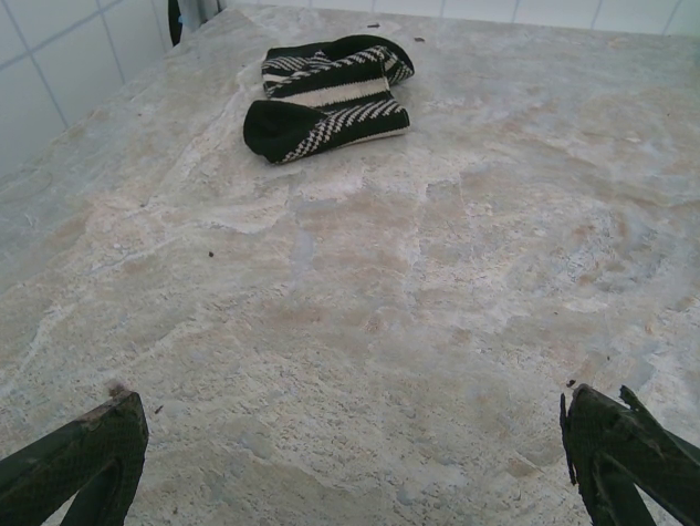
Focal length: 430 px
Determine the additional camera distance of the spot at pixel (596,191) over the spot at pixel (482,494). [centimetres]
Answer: 10.4
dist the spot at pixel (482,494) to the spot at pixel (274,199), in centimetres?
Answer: 16.0
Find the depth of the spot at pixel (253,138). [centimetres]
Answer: 23.7
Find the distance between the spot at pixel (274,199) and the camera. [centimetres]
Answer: 22.3
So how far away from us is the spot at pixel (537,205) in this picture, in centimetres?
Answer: 22.2
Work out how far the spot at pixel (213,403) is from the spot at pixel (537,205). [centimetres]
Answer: 17.9
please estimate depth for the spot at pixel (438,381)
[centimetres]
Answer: 15.2
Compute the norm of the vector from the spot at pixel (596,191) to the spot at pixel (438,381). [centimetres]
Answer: 15.1
